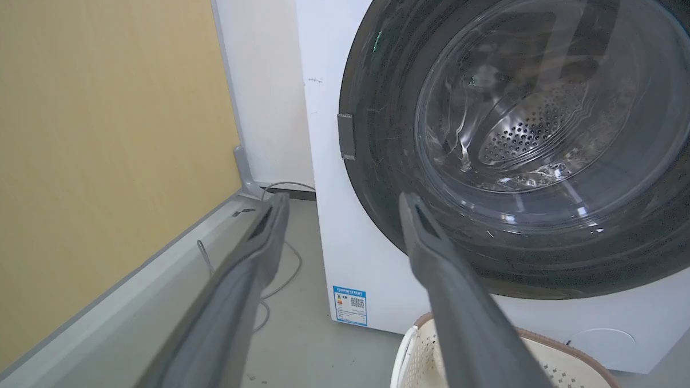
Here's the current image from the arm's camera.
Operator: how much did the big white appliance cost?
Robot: can't tell from the photo
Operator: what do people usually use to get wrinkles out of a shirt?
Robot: an iron or a steamer
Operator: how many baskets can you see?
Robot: there is one basket, partly in view at the bottom.
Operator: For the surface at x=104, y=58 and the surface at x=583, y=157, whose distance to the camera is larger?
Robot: The surface at x=104, y=58
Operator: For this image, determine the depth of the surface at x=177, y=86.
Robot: 77.2 cm
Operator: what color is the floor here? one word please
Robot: gray
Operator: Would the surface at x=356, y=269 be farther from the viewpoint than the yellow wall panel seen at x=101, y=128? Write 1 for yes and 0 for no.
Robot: 0
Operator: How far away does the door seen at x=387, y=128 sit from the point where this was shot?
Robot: 36.3 cm
